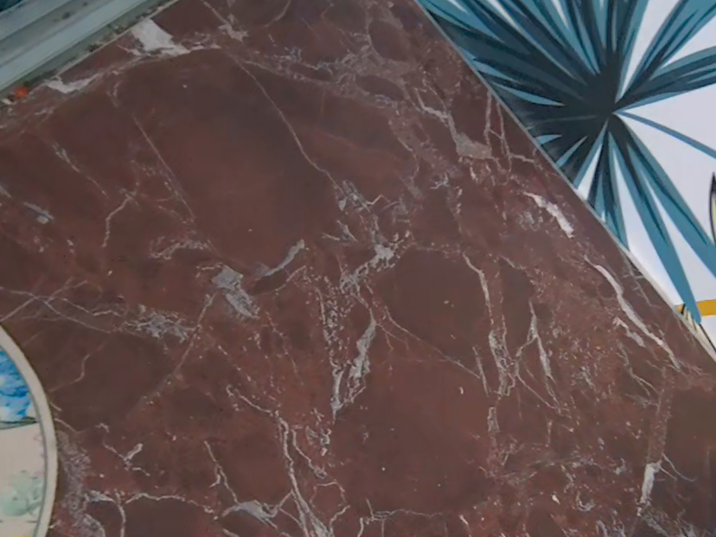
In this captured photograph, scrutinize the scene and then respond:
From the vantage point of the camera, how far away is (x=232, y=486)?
0.29 meters

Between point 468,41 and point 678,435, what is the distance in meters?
0.36

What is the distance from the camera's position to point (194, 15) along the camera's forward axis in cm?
39.3

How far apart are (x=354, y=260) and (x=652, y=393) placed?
11.25 inches

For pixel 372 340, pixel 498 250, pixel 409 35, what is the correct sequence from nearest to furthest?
pixel 372 340, pixel 498 250, pixel 409 35

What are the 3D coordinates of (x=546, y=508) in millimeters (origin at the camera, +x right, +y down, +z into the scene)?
(131, 156, 380)

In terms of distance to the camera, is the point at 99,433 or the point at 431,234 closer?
the point at 99,433

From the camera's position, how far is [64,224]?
1.002ft

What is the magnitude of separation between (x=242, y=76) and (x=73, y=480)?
0.25 m

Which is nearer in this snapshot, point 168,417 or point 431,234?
point 168,417

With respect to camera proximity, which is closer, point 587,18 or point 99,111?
point 99,111

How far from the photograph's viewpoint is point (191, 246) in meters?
0.33

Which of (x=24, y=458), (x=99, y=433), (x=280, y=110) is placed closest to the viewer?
(x=24, y=458)

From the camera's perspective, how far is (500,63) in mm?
526

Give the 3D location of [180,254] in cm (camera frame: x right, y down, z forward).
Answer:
(-9.7, -0.5, 32.8)

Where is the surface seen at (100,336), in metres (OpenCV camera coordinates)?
(-0.128, 0.033, 0.293)

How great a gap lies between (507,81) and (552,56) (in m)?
0.04

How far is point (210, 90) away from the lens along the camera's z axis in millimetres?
378

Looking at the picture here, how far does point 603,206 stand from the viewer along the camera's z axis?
21.52 inches

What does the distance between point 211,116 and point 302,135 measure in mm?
59

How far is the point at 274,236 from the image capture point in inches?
14.19

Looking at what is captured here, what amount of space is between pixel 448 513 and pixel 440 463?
0.03 m

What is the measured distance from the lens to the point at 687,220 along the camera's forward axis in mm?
512
